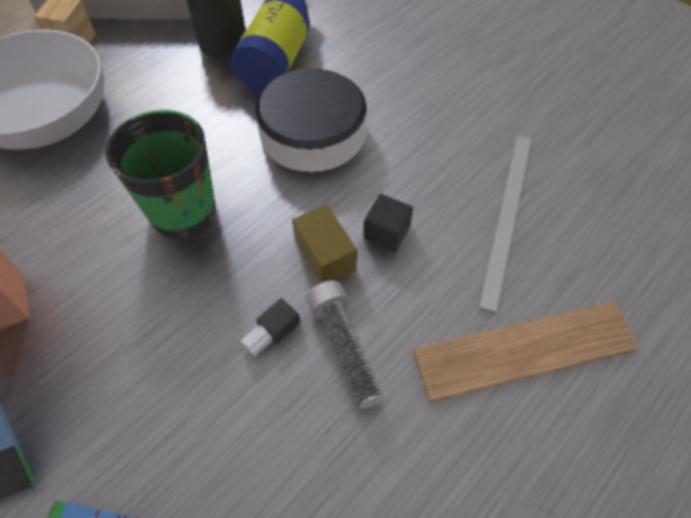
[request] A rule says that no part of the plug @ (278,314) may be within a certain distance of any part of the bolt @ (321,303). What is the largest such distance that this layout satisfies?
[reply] 0.7 cm
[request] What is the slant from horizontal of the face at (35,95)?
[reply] 0 degrees
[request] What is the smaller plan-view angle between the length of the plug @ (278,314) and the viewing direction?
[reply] 45 degrees
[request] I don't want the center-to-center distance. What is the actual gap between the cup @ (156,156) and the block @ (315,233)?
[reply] 6.0 cm
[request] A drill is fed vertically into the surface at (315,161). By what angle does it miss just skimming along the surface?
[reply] 0 degrees
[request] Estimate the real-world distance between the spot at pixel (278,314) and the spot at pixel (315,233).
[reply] 5.8 cm
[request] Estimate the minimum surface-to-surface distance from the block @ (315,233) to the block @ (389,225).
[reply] 1.6 cm
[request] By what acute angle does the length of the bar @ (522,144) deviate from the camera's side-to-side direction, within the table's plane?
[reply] 72 degrees
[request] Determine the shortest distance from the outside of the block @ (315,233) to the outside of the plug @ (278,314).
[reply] 2.8 cm
